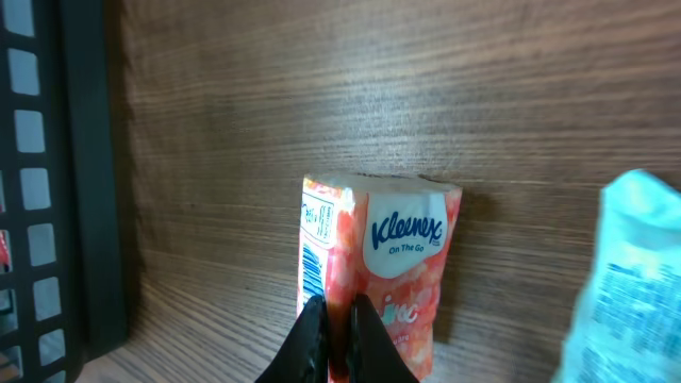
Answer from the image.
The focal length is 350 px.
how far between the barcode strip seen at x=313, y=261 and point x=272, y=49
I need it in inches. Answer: 4.7 in
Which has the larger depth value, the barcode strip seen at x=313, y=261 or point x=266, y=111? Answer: point x=266, y=111
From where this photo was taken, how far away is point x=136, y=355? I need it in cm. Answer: 27.1 cm
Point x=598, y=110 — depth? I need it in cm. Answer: 10.2 cm
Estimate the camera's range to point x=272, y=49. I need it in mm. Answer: 169 mm
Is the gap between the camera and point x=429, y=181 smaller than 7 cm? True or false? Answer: false
